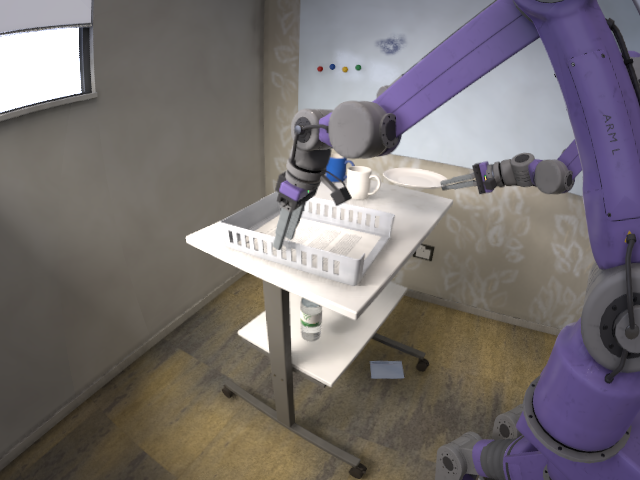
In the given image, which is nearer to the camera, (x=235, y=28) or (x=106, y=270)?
(x=106, y=270)

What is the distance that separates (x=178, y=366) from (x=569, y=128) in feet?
6.802

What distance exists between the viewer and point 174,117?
1.294m

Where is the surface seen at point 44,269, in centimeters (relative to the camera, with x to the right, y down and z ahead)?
(-97.7, 10.5, 89.5)

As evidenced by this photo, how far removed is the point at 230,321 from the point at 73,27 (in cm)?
151.7

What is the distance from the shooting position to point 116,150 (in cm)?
108.1

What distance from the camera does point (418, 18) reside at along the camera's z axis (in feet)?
4.092

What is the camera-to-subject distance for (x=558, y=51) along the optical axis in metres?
0.222

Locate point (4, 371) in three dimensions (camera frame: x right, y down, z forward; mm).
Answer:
(-1137, 474, 746)

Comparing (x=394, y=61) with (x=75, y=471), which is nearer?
(x=75, y=471)

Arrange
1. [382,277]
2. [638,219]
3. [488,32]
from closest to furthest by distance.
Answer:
[638,219], [488,32], [382,277]

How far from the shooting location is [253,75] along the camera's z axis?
1.675 metres

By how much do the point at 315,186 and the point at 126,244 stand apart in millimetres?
1042

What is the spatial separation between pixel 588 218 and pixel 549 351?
5.390 ft

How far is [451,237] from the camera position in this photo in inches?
64.71

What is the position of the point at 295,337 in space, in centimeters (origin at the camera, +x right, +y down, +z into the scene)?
(-7.7, 30.6, 101.3)

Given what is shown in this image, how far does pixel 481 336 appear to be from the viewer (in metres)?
1.573

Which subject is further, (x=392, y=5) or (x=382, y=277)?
(x=392, y=5)

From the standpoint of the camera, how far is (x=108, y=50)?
902 mm

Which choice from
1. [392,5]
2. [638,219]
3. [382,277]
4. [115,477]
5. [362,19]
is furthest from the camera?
[362,19]

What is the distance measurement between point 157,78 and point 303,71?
2.563 ft

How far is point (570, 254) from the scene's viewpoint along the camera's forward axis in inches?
53.32

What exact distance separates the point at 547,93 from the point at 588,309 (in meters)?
1.352
